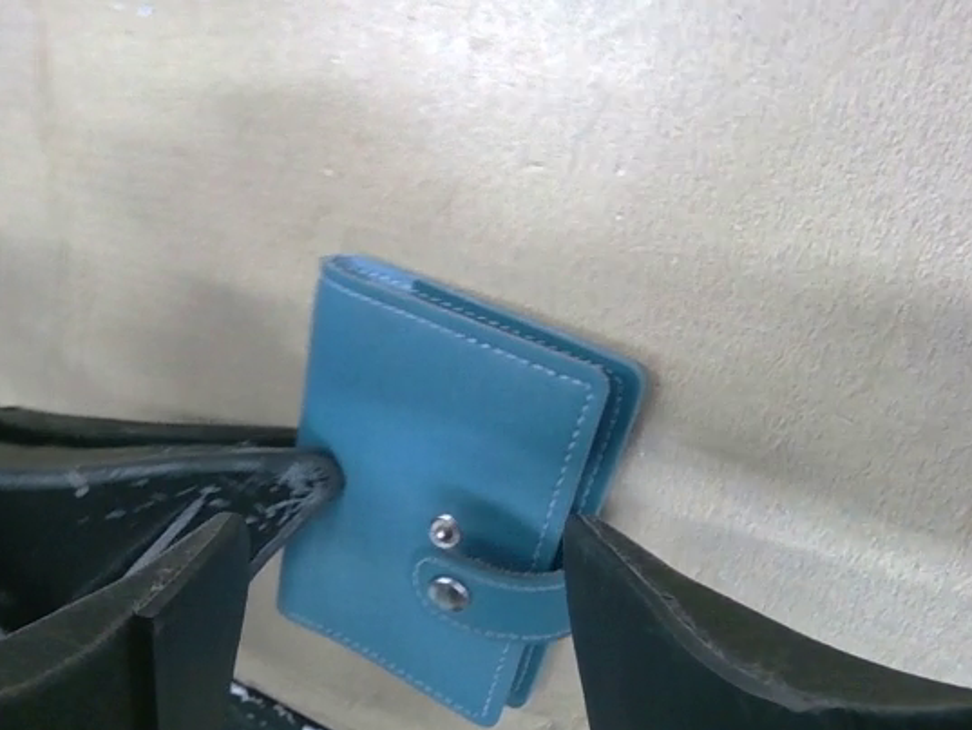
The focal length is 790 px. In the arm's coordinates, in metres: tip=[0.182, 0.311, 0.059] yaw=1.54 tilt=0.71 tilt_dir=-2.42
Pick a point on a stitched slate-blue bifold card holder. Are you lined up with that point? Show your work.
Stitched slate-blue bifold card holder: at (469, 412)
Going straight down, the gripper lands at: (481, 466)
Gap right in the picture ≈ -0.003 m
Gap up in the picture ≈ 0.012 m
Picture right, in the arm's axes = (cos(yaw), sin(yaw)) = (cos(1.54), sin(1.54)) = (0.031, 1.000)
Picture up, in the arm's axes = (-sin(yaw), cos(yaw)) = (-1.000, 0.031)
Move = gap right × picture right + gap up × picture up = -0.003 × (0.031, 1.000) + 0.012 × (-1.000, 0.031) = (-0.012, -0.003) m
Target = tip + move = (0.182, 0.311) + (-0.012, -0.003) = (0.170, 0.308) m
Length of the move = √((-0.012)² + (-0.003)²) = 0.012 m
Lined up (within 0.02 m)? 0.012 < 0.02, so yes
